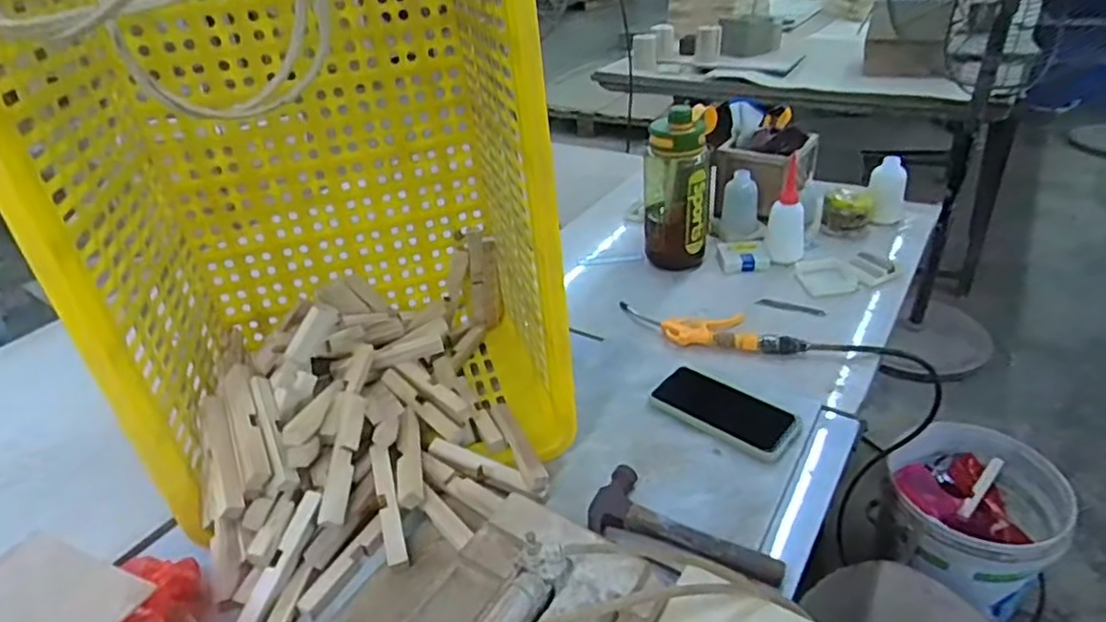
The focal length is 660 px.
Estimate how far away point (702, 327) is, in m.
0.92
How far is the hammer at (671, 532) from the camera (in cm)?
65.1
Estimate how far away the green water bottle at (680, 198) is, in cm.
106.1
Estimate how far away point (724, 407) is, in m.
0.78
